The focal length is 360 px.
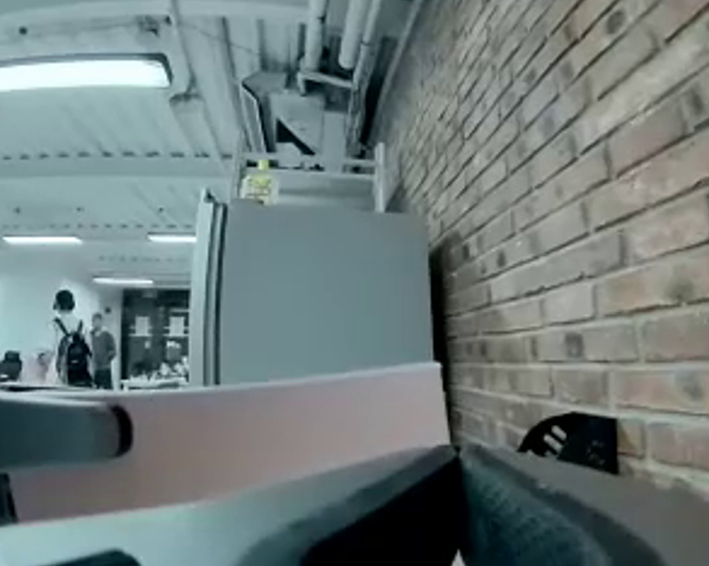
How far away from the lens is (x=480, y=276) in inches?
29.51

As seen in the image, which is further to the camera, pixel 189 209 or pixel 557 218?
pixel 189 209

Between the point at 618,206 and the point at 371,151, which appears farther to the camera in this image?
the point at 371,151

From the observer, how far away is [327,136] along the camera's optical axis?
2.35 m

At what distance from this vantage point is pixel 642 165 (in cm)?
31.9

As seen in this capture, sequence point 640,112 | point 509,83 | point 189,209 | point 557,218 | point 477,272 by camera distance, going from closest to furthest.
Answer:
point 640,112
point 557,218
point 509,83
point 477,272
point 189,209

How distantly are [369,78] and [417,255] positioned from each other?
4.695ft

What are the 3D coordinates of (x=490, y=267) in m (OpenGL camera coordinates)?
(0.273, 0.032, -0.706)

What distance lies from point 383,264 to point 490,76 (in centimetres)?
49.9

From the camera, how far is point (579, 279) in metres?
0.43

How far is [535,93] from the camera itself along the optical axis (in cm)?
52.5

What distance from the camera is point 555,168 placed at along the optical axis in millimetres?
485

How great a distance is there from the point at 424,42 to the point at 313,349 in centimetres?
114.1

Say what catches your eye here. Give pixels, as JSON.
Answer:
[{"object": "folder", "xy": [223, 439]}]

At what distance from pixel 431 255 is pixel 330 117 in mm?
1477

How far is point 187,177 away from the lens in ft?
10.91

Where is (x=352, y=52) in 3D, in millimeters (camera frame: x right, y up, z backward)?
(-57, 1049, -1530)

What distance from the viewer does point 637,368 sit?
330 mm
